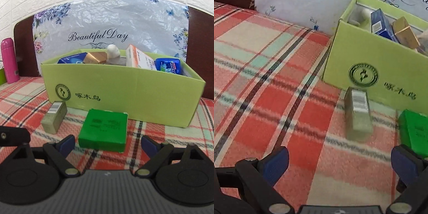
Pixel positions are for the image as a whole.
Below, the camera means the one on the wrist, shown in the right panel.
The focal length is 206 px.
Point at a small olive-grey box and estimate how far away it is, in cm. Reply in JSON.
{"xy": [358, 115], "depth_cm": 21.1}
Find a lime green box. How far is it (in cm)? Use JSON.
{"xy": [411, 78], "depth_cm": 22.9}
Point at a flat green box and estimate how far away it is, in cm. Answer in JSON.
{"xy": [424, 137], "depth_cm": 22.2}
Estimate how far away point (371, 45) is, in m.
0.214
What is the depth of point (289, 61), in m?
0.270
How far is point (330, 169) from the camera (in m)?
0.185
